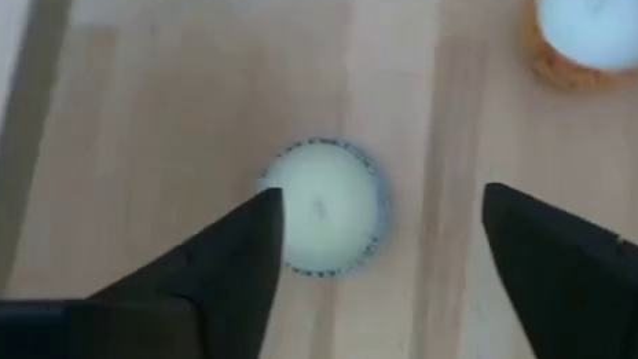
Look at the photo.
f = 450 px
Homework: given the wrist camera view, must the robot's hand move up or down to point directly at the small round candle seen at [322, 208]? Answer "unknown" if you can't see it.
The answer is down.
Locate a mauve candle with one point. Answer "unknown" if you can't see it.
unknown
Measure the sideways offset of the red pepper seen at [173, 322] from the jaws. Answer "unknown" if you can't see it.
unknown
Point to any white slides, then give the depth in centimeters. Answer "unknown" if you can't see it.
unknown
